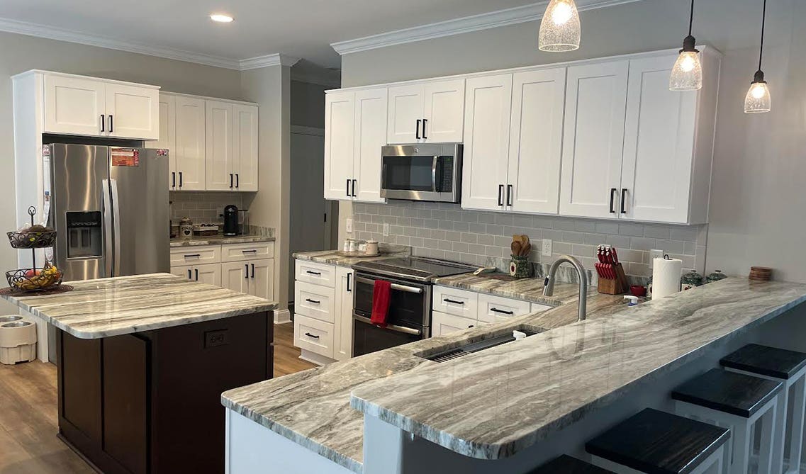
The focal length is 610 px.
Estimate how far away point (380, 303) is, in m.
4.285
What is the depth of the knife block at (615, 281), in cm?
365.8
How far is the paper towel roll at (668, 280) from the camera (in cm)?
310.4
